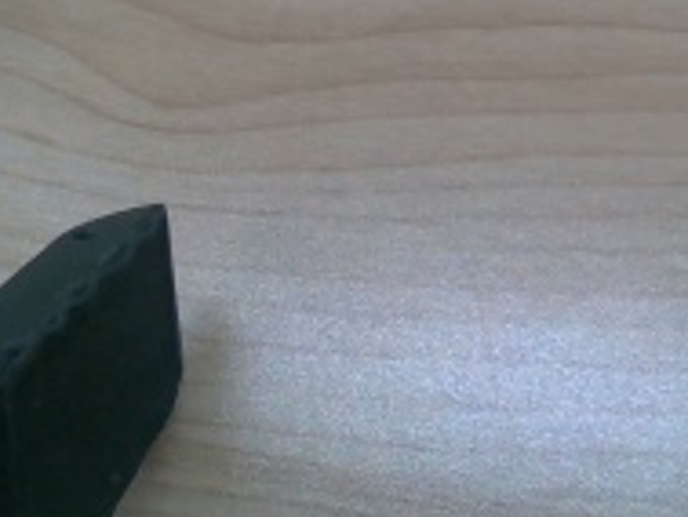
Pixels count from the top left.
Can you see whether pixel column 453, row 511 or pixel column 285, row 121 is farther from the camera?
pixel column 285, row 121
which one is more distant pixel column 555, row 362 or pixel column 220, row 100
pixel column 220, row 100
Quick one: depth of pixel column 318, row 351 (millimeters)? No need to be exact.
108 millimeters
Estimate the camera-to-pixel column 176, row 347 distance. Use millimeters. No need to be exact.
104 millimeters
